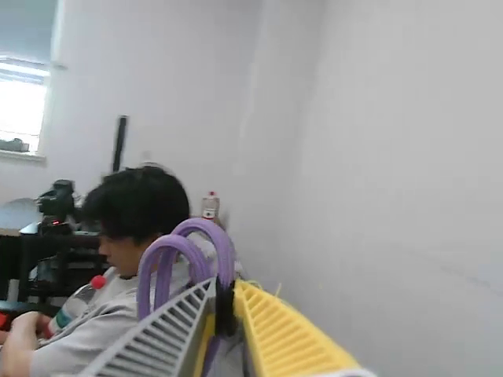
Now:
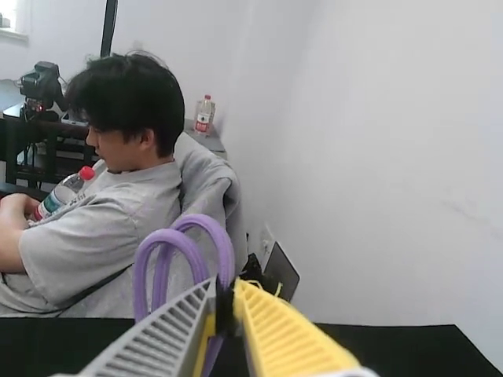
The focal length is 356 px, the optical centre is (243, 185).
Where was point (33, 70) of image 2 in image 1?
[51, 188]
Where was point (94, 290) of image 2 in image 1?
out of view
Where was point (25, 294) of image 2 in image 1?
out of view
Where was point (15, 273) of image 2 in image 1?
out of view
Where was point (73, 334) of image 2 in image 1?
out of view
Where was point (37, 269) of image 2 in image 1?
out of view
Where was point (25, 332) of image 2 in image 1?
out of view
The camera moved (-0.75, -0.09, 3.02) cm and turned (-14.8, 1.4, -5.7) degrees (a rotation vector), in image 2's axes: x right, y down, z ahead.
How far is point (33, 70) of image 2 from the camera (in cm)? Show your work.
In image 1: (51, 188)
Lens distortion: small
Without the rotation = (51, 188) rotated by (14.8, -1.4, 5.7) degrees = (37, 73)
Shift in x = 37 − 33 = 4 px, too small to triangulate
Estimated depth ≈ 117.1 cm
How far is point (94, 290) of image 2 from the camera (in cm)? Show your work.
In image 1: out of view, so can't triangulate
Estimated depth ≈ 69.8 cm
